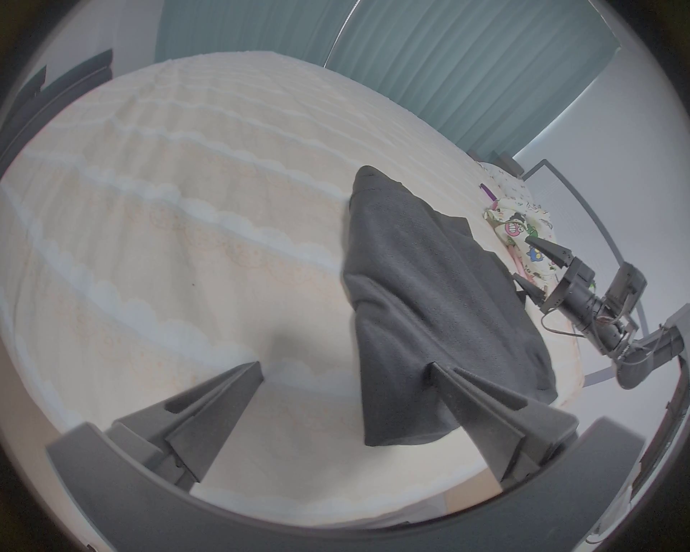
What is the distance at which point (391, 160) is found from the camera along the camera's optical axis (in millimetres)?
263

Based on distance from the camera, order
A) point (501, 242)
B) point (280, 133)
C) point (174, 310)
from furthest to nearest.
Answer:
point (501, 242) → point (280, 133) → point (174, 310)

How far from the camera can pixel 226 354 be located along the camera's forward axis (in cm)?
7.5

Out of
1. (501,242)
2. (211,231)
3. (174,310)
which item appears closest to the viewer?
(174,310)

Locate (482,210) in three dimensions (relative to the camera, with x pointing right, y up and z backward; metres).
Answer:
(0.366, 0.173, -0.403)

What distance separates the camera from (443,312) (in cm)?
10.7

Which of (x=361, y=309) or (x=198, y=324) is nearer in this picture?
(x=198, y=324)

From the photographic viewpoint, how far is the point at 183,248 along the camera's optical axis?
0.282 feet

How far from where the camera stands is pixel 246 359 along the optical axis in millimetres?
79

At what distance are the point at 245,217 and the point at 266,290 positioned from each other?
5.4 cm

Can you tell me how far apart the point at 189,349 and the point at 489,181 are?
1.246 m

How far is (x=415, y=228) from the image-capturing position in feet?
0.401

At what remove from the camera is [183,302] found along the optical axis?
0.248ft

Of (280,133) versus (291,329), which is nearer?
(291,329)

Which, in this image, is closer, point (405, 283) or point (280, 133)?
point (405, 283)

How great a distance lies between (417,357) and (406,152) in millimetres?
383

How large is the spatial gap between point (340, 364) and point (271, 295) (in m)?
0.054

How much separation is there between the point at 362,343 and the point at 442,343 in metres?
0.052

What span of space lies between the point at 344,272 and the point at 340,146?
19.1 centimetres

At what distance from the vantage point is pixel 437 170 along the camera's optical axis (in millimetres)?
368

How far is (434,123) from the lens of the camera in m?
1.101

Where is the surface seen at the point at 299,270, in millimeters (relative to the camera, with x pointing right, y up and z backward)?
(-27, 4, -114)

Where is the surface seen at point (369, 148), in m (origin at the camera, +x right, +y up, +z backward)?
(0.041, 0.196, -0.251)
